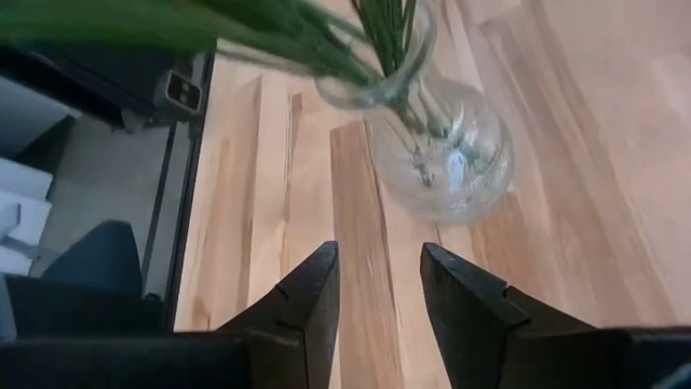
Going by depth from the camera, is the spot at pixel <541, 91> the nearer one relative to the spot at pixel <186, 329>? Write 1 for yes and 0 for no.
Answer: 1
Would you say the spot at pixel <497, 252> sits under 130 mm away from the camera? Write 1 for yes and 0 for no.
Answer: 0
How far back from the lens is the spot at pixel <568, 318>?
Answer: Looks like 61 mm.
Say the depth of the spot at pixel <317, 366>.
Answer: Looks like 72 mm.
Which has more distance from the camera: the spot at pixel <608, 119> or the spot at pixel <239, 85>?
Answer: The spot at pixel <239, 85>, it's more distant.
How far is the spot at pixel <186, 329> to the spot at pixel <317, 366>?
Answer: Approximately 301 mm.
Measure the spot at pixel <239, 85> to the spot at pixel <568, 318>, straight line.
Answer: Roughly 432 mm.
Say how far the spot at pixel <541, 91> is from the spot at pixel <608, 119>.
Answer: Close to 43 mm.
